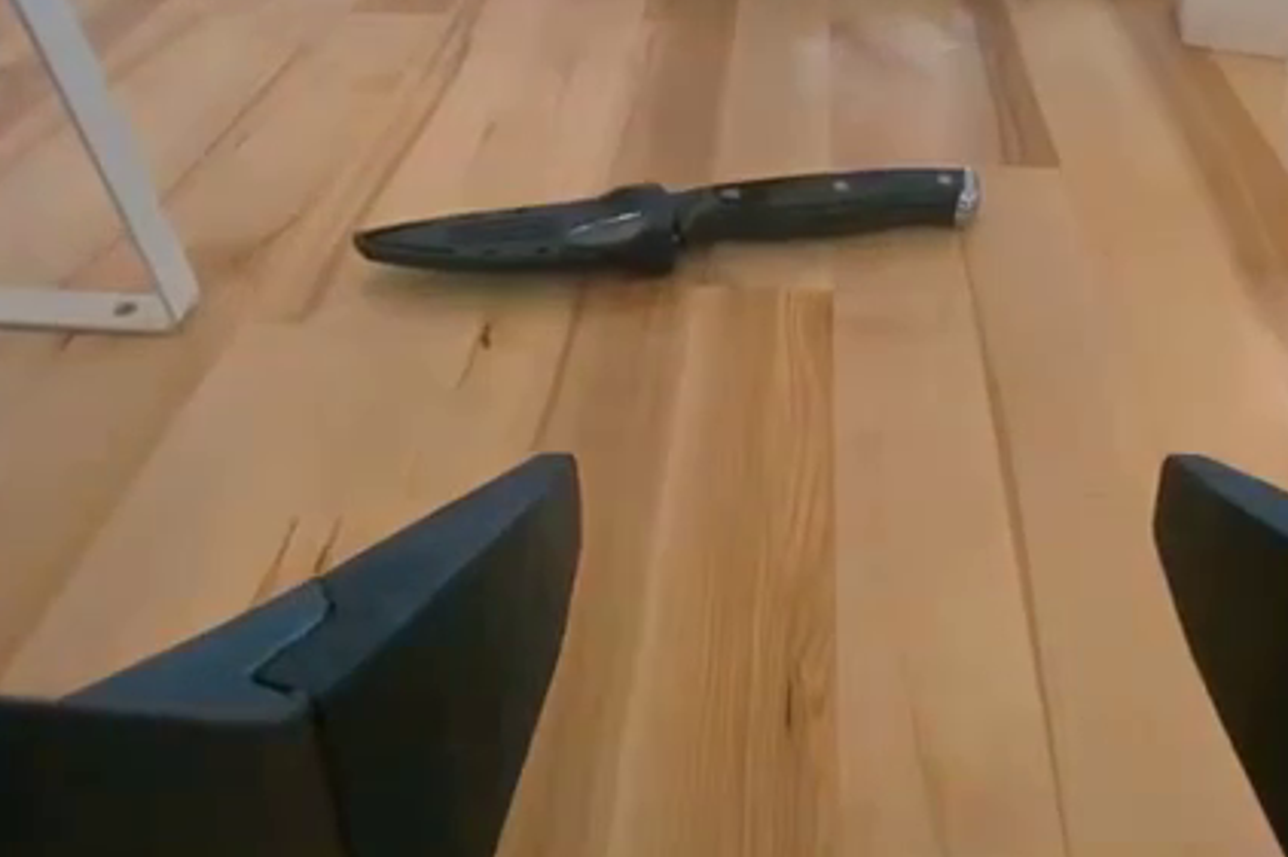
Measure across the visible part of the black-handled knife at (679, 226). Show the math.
True size: about 19.7 cm
Edges: (358, 246), (974, 208)
Size in the image = sqrt((974 - 358)^2 + (246 - 208)^2) = 617 px
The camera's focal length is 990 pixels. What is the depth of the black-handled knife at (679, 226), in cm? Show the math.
Distance from the camera = focal length * true size / size in the image = 990 * 19.7 / 617 = 31.6 cm
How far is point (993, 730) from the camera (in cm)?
20.5
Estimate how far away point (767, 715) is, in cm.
20.5
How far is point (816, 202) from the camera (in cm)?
32.6
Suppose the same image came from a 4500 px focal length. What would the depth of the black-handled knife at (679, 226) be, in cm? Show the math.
Distance from the camera = focal length * true size / size in the image = 4500 * 19.7 / 617 = 143.7 cm
